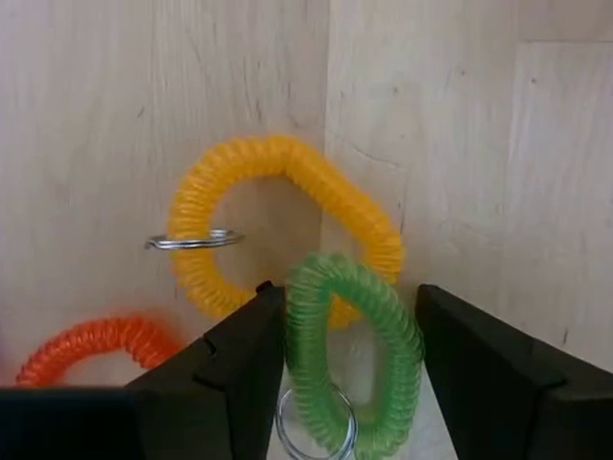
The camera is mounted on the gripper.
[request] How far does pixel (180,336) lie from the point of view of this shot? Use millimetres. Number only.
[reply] 109
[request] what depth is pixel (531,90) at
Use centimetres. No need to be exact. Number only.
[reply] 10
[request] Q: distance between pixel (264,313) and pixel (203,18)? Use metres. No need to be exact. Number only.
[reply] 0.07
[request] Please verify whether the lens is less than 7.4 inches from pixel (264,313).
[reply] Yes
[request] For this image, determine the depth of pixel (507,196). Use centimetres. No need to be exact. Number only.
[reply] 10
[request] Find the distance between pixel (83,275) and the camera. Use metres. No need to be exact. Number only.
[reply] 0.11
